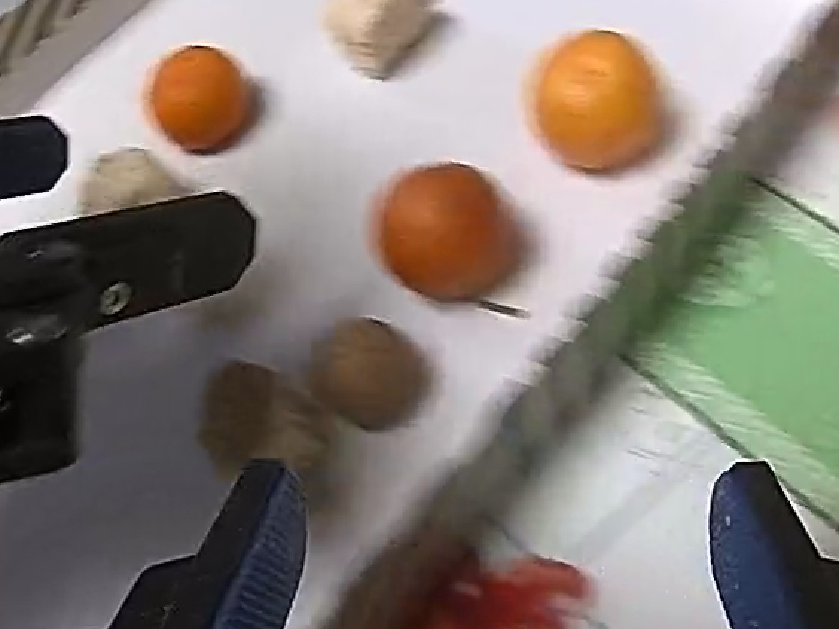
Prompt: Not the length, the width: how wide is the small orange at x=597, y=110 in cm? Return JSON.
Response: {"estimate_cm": 3.2}

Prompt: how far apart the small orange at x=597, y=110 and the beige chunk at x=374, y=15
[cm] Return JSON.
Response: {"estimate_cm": 7.4}

